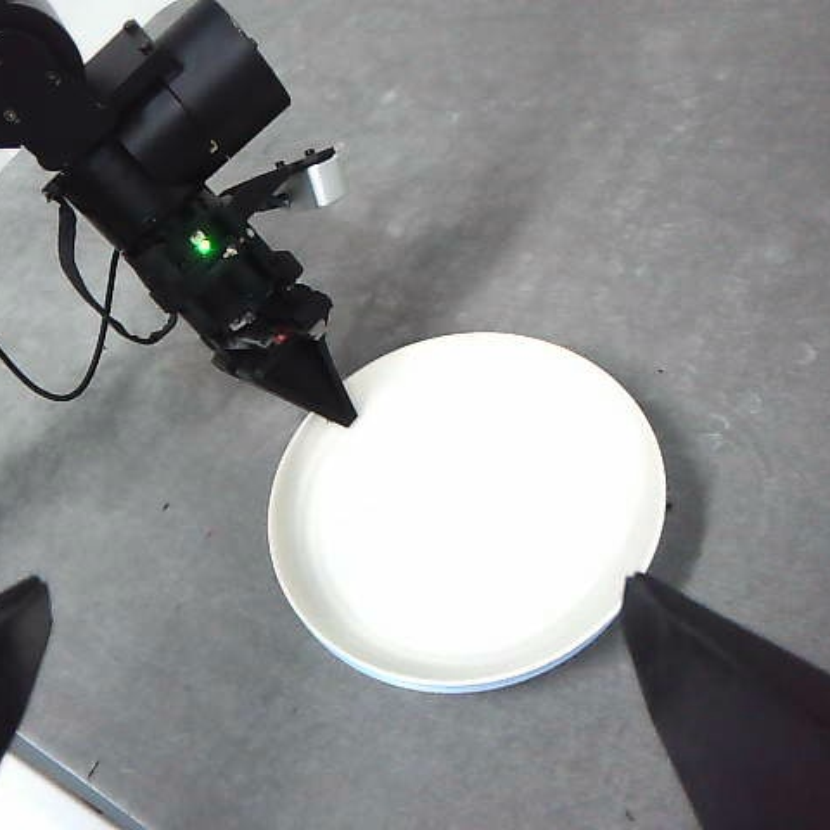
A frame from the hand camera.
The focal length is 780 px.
(1) Someone sees this photo directly on a screen. Which half, left or right, should they look at to find the black arm mount?
Solution: left
(2) On which side should I place a label so it stays clear of the black arm mount, right or left?
Solution: right
